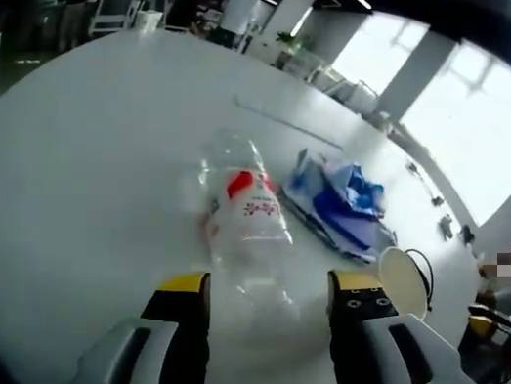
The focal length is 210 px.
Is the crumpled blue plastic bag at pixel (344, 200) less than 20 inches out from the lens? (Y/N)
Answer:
Y.
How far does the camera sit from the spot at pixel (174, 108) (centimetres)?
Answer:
27.3 centimetres, roughly.
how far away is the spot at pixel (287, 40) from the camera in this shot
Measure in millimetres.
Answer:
Looks like 2687 millimetres.
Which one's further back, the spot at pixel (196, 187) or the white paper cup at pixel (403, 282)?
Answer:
Farther: the spot at pixel (196, 187)
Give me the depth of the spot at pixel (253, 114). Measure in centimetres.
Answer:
About 37.1 centimetres.
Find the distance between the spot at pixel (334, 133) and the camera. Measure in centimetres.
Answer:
Close to 53.9 centimetres.
